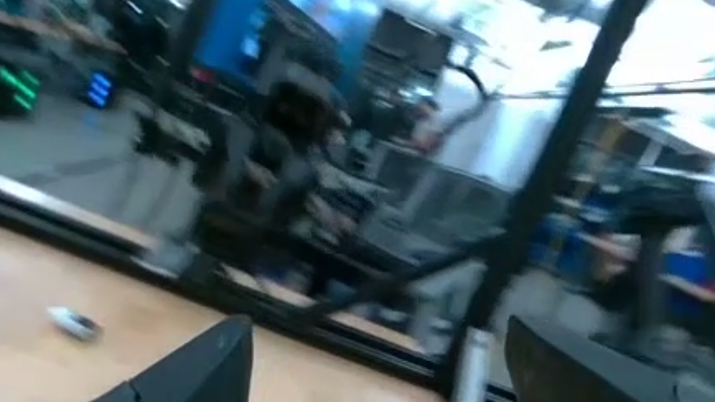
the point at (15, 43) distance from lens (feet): 15
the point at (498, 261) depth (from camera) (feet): 2
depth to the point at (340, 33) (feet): 5
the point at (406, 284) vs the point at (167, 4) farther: point at (167, 4)
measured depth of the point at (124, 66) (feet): 18
